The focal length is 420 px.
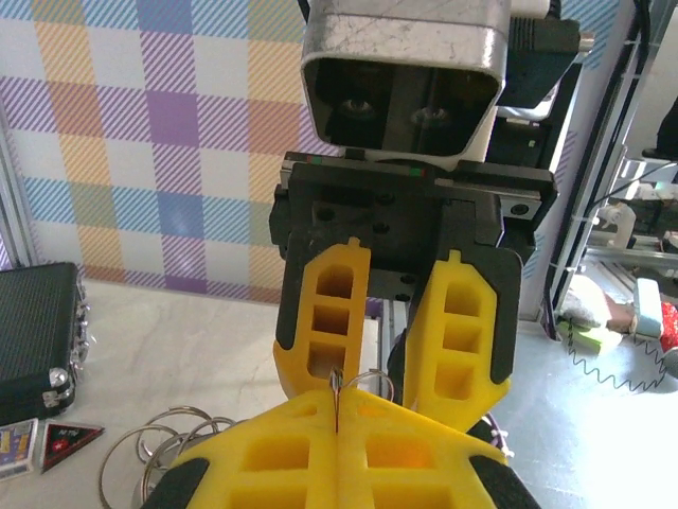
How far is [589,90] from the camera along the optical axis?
1.991 feet

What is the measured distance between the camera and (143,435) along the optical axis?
48.0cm

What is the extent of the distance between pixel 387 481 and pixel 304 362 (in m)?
0.06

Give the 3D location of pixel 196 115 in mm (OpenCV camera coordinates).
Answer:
(-231, -239, 702)

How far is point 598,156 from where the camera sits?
0.62 meters

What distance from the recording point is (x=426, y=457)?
6.9cm

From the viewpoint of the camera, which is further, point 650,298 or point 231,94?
point 650,298

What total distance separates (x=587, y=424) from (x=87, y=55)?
93.7 centimetres

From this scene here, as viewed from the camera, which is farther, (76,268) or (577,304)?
(577,304)

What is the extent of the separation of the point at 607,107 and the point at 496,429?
483 millimetres

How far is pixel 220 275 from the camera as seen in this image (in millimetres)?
829

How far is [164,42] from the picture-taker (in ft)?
2.16

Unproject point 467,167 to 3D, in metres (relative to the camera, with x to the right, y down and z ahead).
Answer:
(0.048, -0.032, 0.148)

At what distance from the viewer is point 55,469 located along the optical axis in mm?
433

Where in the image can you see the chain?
(147,461)

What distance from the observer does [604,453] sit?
506 millimetres

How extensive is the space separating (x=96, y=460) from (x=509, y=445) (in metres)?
0.48

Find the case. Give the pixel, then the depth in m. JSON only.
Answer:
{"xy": [32, 335], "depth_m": 0.517}

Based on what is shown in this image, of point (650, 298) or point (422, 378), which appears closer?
point (422, 378)

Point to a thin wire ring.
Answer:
(367, 380)
